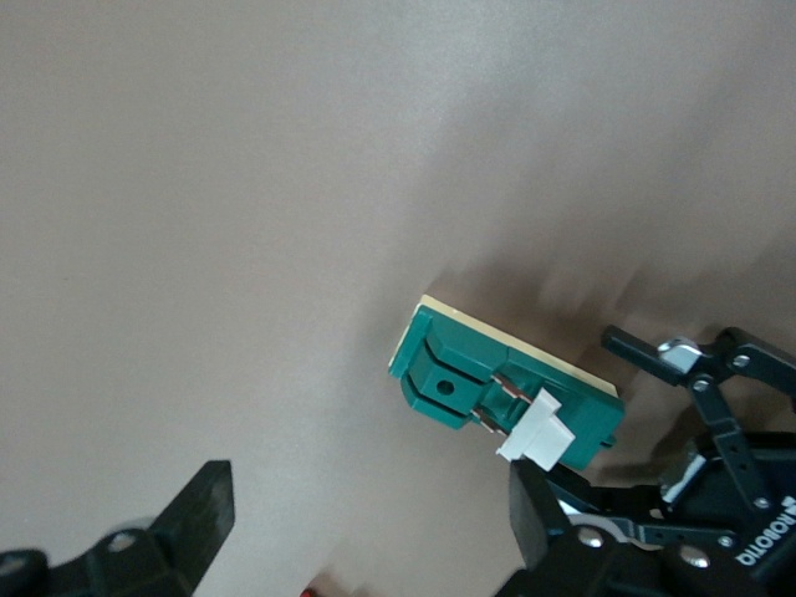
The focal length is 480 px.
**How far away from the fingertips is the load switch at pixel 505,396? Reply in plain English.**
From the end effector fingertips to the load switch at pixel 505,396 it is 104 mm.

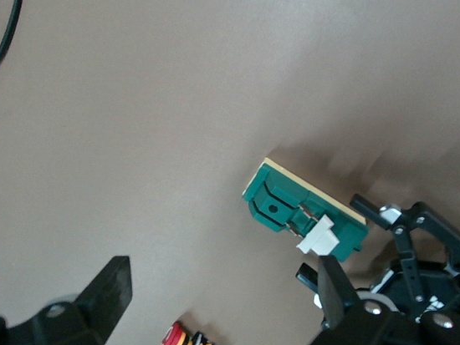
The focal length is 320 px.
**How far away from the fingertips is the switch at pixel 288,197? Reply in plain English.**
From the end effector fingertips to the switch at pixel 288,197 it is 134 mm.

